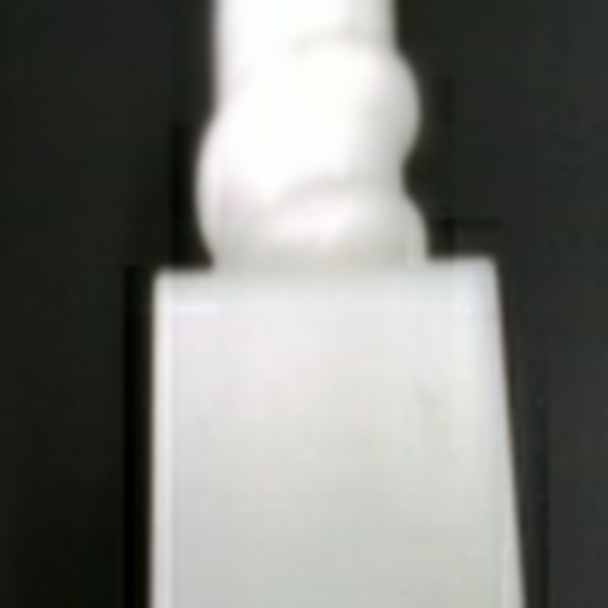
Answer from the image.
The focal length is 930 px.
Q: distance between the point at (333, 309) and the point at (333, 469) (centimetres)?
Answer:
0.7
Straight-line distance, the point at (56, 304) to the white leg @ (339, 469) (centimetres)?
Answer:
4.9
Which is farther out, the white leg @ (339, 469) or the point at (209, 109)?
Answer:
point at (209, 109)
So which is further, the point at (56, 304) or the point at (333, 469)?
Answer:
point at (56, 304)
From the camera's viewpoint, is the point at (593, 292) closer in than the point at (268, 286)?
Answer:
No.
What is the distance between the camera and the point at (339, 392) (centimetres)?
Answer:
7.8
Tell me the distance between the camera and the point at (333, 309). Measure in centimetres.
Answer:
7.8
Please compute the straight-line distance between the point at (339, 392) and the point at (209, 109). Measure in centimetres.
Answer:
4.9
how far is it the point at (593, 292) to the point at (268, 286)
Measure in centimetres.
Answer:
5.8
